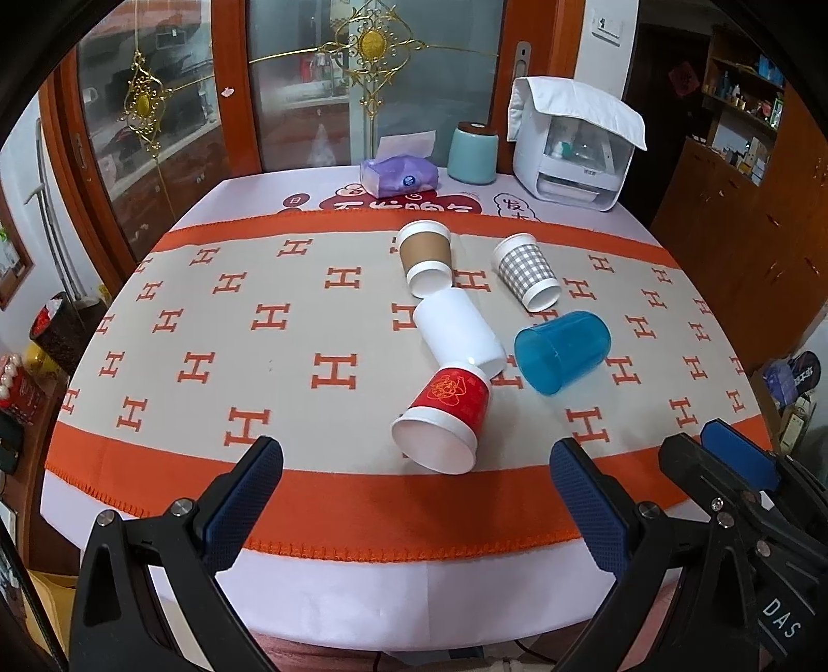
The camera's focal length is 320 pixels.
Where would the blue plastic cup @ <559, 351> land, bottom or top, once the image is given a quarter-turn counterclockwise?
a: bottom
b: top
Answer:
b
Passing an item from the spot of the brown paper cup @ <424, 243> to the spot of the blue plastic cup @ <559, 351>, which image direction does it move: left or right?
a: left
b: right
Answer:
b
